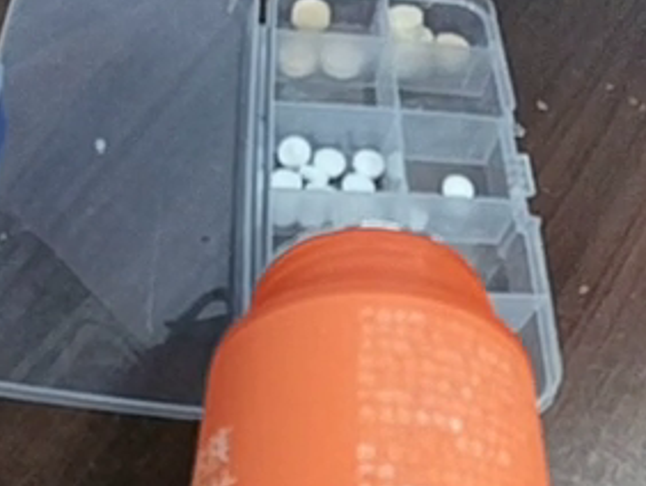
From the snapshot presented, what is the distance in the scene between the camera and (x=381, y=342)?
0.319ft

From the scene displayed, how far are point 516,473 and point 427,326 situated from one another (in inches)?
0.88

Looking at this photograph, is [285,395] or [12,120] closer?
[285,395]

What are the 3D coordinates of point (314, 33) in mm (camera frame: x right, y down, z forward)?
(-3, -60, 217)

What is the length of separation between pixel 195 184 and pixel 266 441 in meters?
0.11

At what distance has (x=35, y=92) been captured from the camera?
0.20 m

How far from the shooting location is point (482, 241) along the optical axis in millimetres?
184

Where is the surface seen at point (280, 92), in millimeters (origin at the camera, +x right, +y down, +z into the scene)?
(-12, -41, 206)

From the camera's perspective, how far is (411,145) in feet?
0.64

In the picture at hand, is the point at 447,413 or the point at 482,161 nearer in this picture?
the point at 447,413

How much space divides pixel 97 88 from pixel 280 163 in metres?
0.06

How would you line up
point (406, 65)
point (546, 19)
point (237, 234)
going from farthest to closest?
point (546, 19), point (406, 65), point (237, 234)

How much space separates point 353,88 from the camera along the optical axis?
0.686 feet

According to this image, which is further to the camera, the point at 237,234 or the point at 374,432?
the point at 237,234

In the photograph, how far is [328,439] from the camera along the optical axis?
0.09 m

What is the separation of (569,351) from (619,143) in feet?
0.24

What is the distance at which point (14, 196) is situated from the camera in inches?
7.32

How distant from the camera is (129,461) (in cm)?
15.8

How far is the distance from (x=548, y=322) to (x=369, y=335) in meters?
0.09

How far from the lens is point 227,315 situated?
0.18 meters

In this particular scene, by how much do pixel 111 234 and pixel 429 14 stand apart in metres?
0.11

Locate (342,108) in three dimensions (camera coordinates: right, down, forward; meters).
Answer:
(0.005, -0.035, 0.199)

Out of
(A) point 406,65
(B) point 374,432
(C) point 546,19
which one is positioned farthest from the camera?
(C) point 546,19
